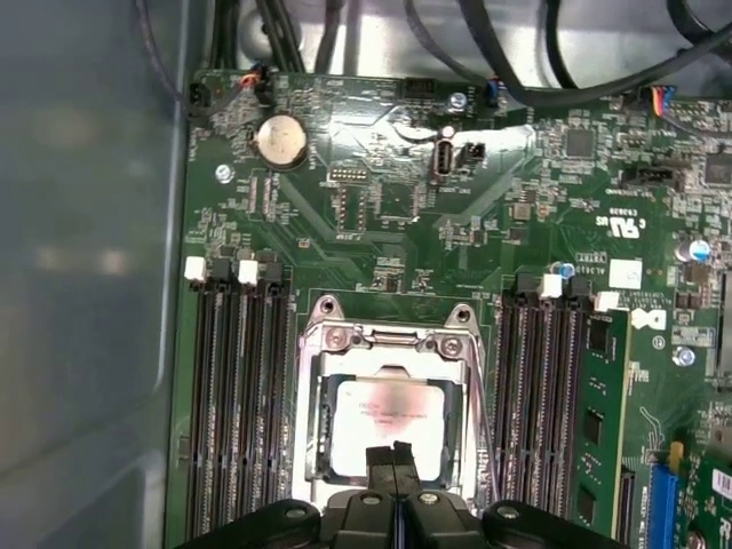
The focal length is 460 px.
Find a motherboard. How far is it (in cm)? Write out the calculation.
Pixel: (461, 275)
Edge pixels: (178, 309), (724, 312)
Apparent size = √((724 - 178)² + (312 - 309)²) = 546 px
Real size ≈ 22.6 cm
Depth = focal length × real size / apparent size = 460 × 22.6 / 546 = 19.0 cm
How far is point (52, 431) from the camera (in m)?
0.12
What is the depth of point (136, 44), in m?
0.15
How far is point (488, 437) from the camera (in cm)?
18.6
